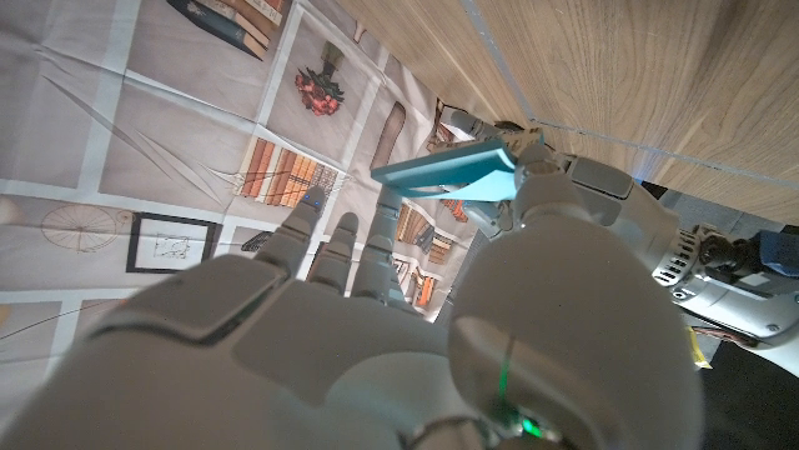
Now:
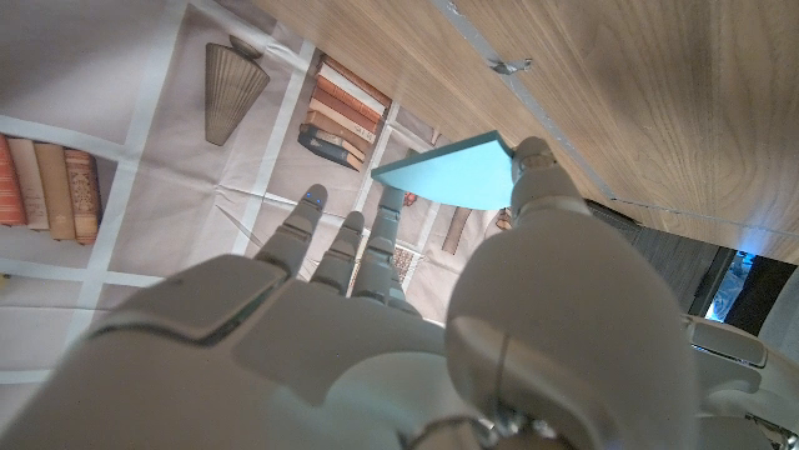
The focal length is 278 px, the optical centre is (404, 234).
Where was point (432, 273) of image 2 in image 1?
[359, 194]
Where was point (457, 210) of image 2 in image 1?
[386, 126]
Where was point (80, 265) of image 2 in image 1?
out of view
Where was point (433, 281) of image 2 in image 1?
[360, 203]
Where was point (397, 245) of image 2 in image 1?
[318, 160]
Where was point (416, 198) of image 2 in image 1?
[339, 105]
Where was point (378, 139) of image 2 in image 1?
[286, 21]
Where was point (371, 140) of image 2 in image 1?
[276, 21]
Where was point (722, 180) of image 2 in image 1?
[618, 87]
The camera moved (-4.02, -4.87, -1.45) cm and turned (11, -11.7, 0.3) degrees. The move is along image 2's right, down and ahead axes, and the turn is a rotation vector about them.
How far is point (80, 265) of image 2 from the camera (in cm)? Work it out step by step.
Match in image 1: out of view, so can't triangulate
Depth by eye ≈ 35.6 cm
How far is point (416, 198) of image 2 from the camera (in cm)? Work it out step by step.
Match in image 1: (339, 105)
Lens distortion: small, but non-square pixels can throw off triangulation
Depth by eye ≈ 61.0 cm
